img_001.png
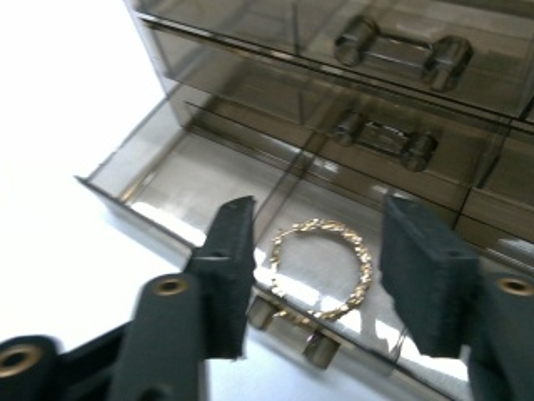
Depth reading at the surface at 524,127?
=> about 0.099 m
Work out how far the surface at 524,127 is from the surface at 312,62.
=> about 0.068 m
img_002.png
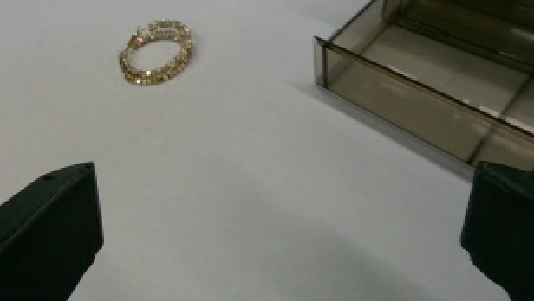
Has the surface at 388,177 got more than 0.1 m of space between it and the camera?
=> yep
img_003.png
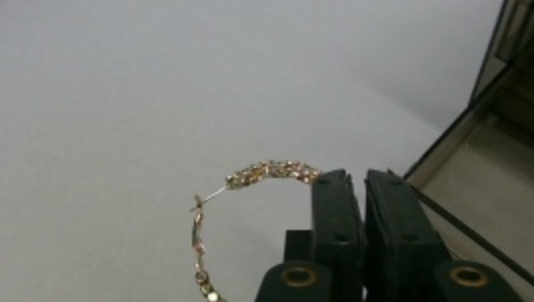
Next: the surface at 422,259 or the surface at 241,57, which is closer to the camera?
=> the surface at 422,259
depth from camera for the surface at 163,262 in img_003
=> about 0.189 m
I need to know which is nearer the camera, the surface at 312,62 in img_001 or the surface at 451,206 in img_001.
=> the surface at 312,62 in img_001
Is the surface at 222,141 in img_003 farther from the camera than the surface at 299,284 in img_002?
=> yep
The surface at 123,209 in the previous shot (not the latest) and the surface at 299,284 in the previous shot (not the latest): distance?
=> about 0.082 m
